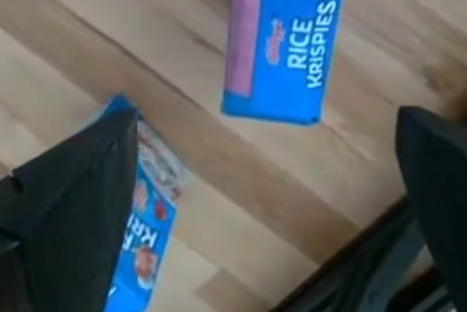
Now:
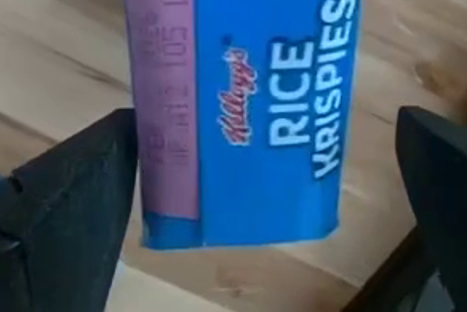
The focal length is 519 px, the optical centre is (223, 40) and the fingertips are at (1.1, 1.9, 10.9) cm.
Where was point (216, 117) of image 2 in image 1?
[264, 48]
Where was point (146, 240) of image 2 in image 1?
[223, 107]
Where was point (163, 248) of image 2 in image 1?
[230, 115]
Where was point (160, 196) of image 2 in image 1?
[234, 82]
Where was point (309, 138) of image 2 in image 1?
[306, 66]
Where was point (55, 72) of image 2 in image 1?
[171, 33]
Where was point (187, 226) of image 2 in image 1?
[243, 101]
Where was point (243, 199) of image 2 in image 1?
[273, 90]
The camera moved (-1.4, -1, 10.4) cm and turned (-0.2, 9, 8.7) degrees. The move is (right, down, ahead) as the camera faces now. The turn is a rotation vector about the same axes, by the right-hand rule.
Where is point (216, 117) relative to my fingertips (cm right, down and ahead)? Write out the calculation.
In image 1: (264, 48)
Lens distortion: small
With the camera's turn undone = (264, 48) rotated by (0.2, -9, -8.7) degrees = (183, 46)
Disparity in y = 46 - 117 = -71 px
Pixels from centre = 46 - 40 = 6 px
Depth = (focal length · move down - pixels from centre · move ahead) / disparity = (519 · (-1) - 6 · 10.4) / (-71) = (-519 - 62.4) / (-71) = -581.4 / (-71) = 8.2 cm
Right of the camera = (x - centre x) · depth / focal length = (216 - 223) · 8.2 / 519 = -0.1 cm
Down from the camera = (y - centre y) · depth / focal length = (117 - 40) · 8.2 / 519 = 1.2 cm
Offset = (right, down, depth) - fingertips = (-0.1, 1.2, 8.2) - (1.1, 1.9, 10.9) = (-1.2, -0.7, -2.7) cm
Between the fingers? maybe
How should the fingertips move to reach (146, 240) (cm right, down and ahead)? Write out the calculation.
In image 1: (223, 107)
Lens distortion: small
With the camera's turn undone = (223, 107) rotated by (0.2, -9, -8.7) degrees = (151, 111)
Disparity in y = 111 - 240 = -129 px
Pixels from centre = 111 - 40 = 71 px
Depth = (focal length · move down - pixels from centre · move ahead) / disparity = (519 · (-1) - 71 · 10.4) / (-129) = (-519 - 738.4) / (-129) = -1257.4 / (-129) = 9.7 cm
Right of the camera = (x - centre x) · depth / focal length = (146 - 223) · 9.7 / 519 = -1.4 cm
Down from the camera = (y - centre y) · depth / focal length = (240 - 40) · 9.7 / 519 = 3.7 cm
Offset = (right, down, depth) - fingertips = (-1.4, 3.7, 9.7) - (1.1, 1.9, 10.9) = (-2.5, 1.8, -1.2) cm
Between the fingers? maybe
